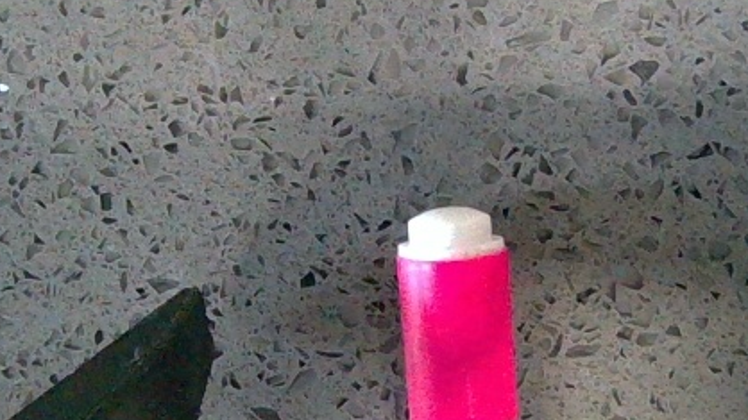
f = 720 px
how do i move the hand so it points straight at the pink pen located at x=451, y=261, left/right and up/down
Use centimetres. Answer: Left 0.5 cm, up 1.0 cm
